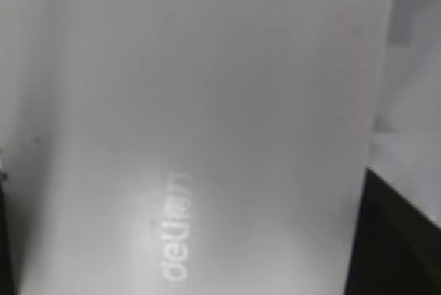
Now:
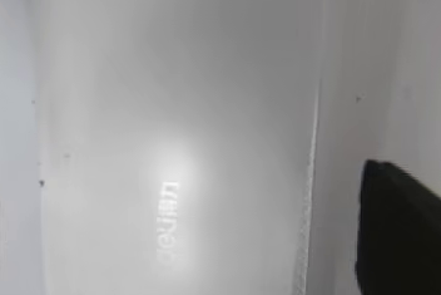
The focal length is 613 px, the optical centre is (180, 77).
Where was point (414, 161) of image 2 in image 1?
out of view
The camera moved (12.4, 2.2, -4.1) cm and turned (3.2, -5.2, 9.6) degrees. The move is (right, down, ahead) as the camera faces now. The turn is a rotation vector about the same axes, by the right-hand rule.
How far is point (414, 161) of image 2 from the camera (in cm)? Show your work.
Match in image 1: out of view, so can't triangulate
Estimated depth ≈ 18.7 cm
